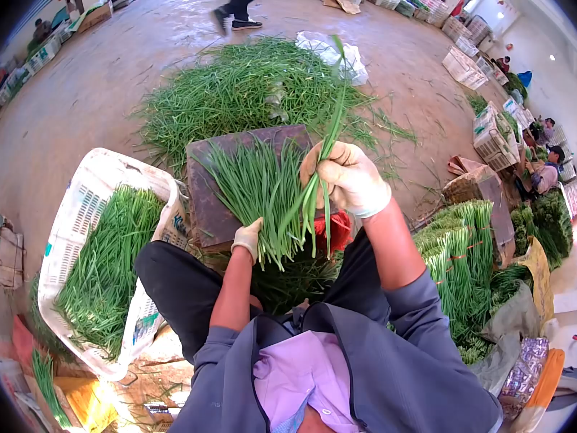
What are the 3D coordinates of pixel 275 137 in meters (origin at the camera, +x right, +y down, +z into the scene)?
(-0.046, -0.278, 0.749)

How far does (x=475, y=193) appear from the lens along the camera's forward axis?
0.935 meters

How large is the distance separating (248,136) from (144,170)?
36.6cm

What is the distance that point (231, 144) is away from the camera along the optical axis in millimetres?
707

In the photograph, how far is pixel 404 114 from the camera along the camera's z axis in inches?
51.69

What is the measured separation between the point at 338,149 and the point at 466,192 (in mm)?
1202

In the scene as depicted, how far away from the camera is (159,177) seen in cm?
56.1

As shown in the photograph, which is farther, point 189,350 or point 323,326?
point 189,350

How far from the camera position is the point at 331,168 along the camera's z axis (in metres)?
0.249

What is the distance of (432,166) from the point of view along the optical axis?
3.998 feet

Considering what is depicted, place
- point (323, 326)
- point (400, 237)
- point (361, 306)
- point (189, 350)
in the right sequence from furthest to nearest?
1. point (361, 306)
2. point (189, 350)
3. point (323, 326)
4. point (400, 237)

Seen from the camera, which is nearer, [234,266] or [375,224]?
[375,224]

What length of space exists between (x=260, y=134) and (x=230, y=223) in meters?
0.338

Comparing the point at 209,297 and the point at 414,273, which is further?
the point at 209,297

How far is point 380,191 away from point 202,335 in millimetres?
460

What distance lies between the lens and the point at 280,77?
3.081 ft

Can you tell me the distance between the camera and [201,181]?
658mm

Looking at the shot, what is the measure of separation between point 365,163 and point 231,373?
1.116 feet

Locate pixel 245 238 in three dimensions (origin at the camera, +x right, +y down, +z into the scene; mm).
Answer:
(-109, 56, 553)

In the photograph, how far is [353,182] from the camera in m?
0.263

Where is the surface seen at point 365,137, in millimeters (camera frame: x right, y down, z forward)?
(438, -452, 1154)

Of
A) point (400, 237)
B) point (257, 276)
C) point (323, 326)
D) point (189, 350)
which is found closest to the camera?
point (400, 237)

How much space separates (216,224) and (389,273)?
48.2 cm
